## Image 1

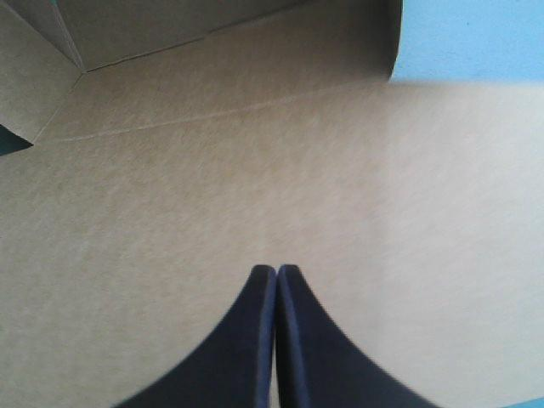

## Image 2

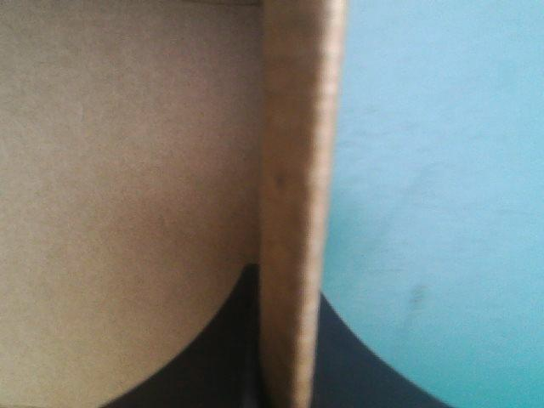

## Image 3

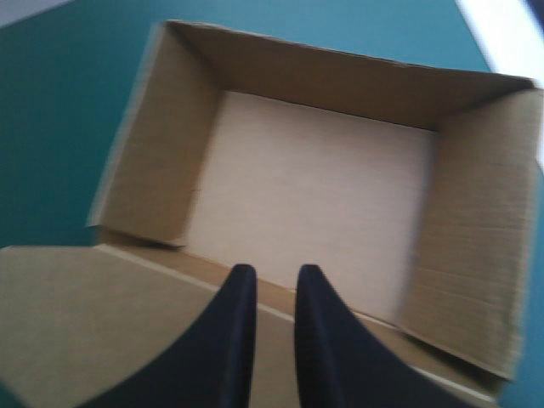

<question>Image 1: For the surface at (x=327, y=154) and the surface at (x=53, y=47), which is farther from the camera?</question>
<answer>the surface at (x=53, y=47)</answer>
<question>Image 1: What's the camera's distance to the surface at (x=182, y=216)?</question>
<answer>about 30.5 cm</answer>
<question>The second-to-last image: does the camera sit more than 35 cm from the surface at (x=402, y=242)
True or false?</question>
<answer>false</answer>
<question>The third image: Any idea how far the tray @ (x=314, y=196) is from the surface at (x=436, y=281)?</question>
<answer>about 13.0 cm</answer>
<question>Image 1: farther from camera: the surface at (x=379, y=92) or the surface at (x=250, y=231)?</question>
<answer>the surface at (x=379, y=92)</answer>
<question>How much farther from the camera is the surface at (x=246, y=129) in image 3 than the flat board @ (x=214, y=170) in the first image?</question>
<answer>9.7 cm</answer>
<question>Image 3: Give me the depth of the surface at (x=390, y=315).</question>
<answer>about 35.2 cm</answer>
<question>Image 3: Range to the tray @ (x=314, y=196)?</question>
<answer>about 39.4 cm</answer>
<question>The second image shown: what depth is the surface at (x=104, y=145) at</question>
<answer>about 15.2 cm</answer>
